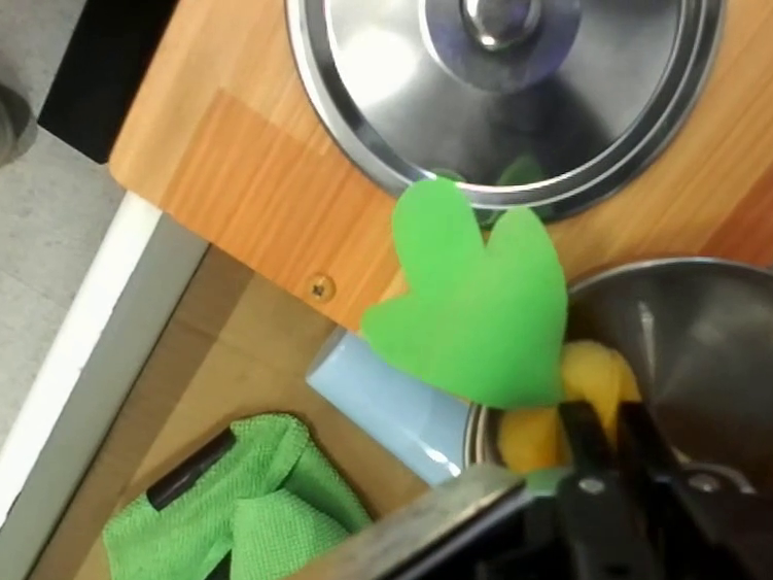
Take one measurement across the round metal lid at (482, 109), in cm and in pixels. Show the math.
True span ≈ 8.9 cm
Edge pixels: (316, 109), (690, 109)
Apparent span = 690 - 316 = 374 px
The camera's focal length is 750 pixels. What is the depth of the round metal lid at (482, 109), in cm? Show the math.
Depth = focal length · true span / apparent span = 750 · 8.9 / 374 = 17.8 cm
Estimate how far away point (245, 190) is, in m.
0.19
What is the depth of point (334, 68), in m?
0.18
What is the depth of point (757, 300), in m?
0.17
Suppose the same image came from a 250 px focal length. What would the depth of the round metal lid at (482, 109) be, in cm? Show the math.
Depth = focal length · true span / apparent span = 250 · 8.9 / 374 = 5.9 cm
